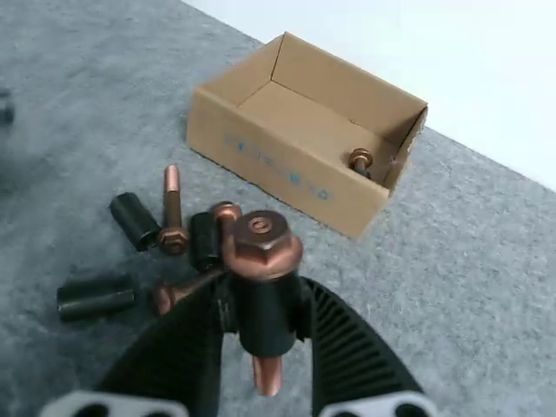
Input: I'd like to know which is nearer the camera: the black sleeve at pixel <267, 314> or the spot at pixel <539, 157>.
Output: The black sleeve at pixel <267, 314>.
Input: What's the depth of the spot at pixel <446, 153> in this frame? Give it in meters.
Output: Approximately 0.407m.
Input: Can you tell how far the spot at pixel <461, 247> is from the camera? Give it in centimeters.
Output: Approximately 31.3cm.
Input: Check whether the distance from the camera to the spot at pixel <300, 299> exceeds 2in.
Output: Yes.
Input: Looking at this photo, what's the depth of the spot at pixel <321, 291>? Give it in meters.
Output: Approximately 0.117m.
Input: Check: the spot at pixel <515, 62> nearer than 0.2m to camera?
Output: No.
